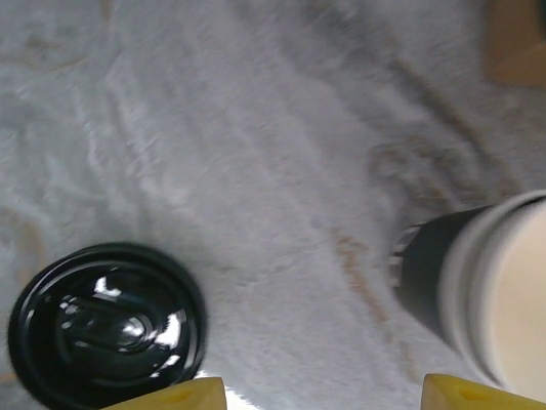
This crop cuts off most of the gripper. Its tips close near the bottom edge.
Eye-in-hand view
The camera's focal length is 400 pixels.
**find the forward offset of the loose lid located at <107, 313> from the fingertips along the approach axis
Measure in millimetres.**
104 mm

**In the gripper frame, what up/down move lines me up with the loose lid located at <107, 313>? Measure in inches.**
2.0 in down

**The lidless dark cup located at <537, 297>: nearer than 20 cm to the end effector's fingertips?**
yes

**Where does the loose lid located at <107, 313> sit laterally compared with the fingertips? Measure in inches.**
4.4 in left

